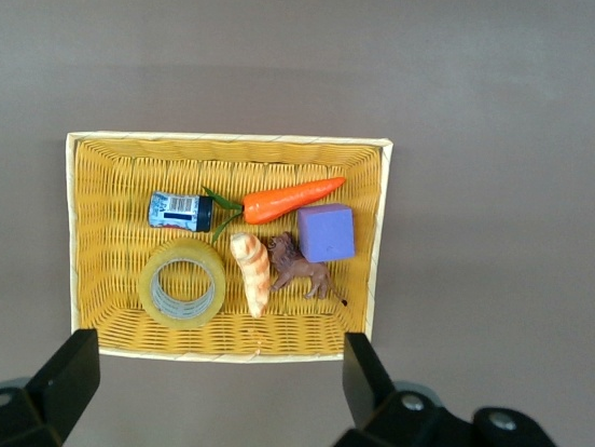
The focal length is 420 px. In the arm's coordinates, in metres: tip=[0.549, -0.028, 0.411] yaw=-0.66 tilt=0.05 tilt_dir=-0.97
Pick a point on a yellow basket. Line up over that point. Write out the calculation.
Yellow basket: pixel (229, 138)
Going straight down, the gripper lands at: (228, 196)
Error right in the picture ~ 0.002 m
Error up in the picture ~ 0.076 m
Picture right, in the arm's axes = (cos(yaw), sin(yaw)) = (cos(-0.66), sin(-0.66)) = (0.790, -0.613)
Picture up, in the arm's axes = (-sin(yaw), cos(yaw)) = (0.613, 0.790)
Move = error right * picture right + error up * picture up = 0.002 * (0.790, -0.613) + 0.076 * (0.613, 0.790) = (0.048, 0.059) m
New position = tip + move = (0.549, -0.028) + (0.048, 0.059) = (0.597, 0.031) m
Length of the move = sqrt(0.048**2 + 0.059**2) = 0.076 m
Lined up before the move (within 0.02 m)? 0.076 >= 0.02, so no
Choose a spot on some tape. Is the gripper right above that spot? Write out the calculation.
Tape: pixel (183, 284)
Going straight down, the gripper lands at: (228, 196)
Error right in the picture ~ -0.063 m
Error up in the picture ~ -0.120 m
Picture right, in the arm's axes = (cos(yaw), sin(yaw)) = (cos(-0.66), sin(-0.66)) = (0.790, -0.613)
Picture up, in the arm's axes = (-sin(yaw), cos(yaw)) = (0.613, 0.790)
Move = error right * picture right + error up * picture up = -0.063 * (0.790, -0.613) + (-0.120) * (0.613, 0.790) = (-0.123, -0.056) m
New position = tip + move = (0.549, -0.028) + (-0.123, -0.056) = (0.426, -0.084) m
Length of the move = sqrt((-0.123)**2 + (-0.056)**2) = 0.135 m
Lined up (within 0.02 m)? 0.135 >= 0.02, so no
